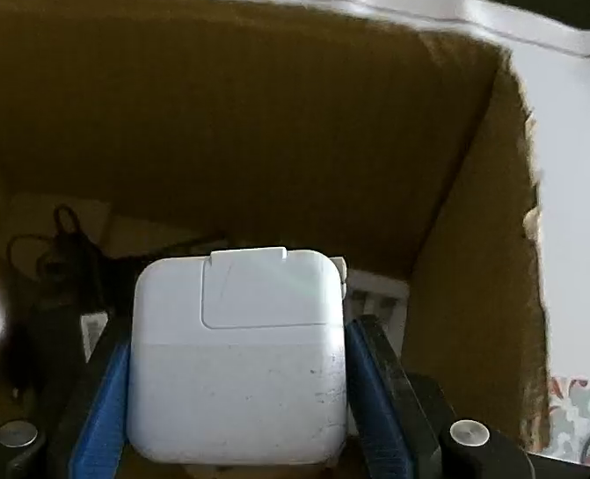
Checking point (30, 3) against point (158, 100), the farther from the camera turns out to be point (158, 100).
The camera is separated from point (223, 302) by 11 centimeters.
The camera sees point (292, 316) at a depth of 10 centimeters.
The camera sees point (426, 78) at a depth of 16 centimeters.
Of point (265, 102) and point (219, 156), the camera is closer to point (265, 102).
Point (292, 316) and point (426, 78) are 9 centimeters apart.
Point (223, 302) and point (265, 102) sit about 10 centimeters from each other.
